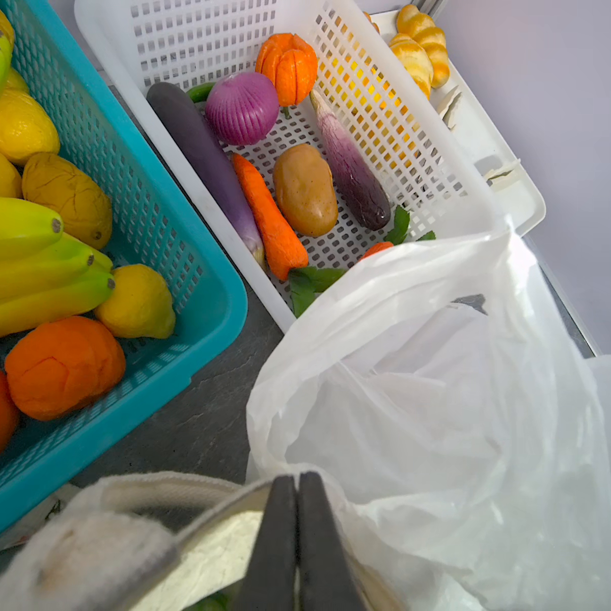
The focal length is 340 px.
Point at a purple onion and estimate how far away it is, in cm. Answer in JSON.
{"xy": [241, 105], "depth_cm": 32.8}
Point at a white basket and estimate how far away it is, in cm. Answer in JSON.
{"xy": [187, 43], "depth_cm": 33.5}
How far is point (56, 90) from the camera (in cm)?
27.4
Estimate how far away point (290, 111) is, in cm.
41.9
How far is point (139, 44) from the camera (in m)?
0.309
